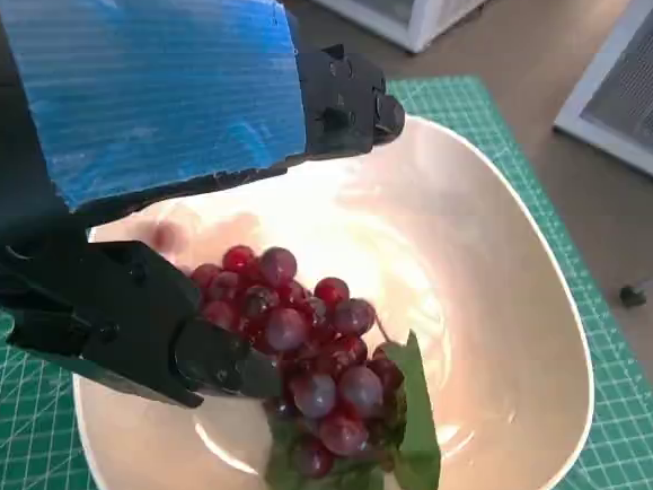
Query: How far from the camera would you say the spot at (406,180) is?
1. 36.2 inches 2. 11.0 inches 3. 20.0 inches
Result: 2
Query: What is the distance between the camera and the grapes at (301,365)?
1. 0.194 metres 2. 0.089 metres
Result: 1
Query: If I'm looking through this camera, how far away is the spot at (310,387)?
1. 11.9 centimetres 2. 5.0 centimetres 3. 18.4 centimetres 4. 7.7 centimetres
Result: 3
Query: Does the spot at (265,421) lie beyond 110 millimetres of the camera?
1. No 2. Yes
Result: 2
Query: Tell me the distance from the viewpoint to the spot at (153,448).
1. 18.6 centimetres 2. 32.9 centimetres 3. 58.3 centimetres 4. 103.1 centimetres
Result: 1
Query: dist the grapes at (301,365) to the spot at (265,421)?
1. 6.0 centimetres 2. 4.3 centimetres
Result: 2
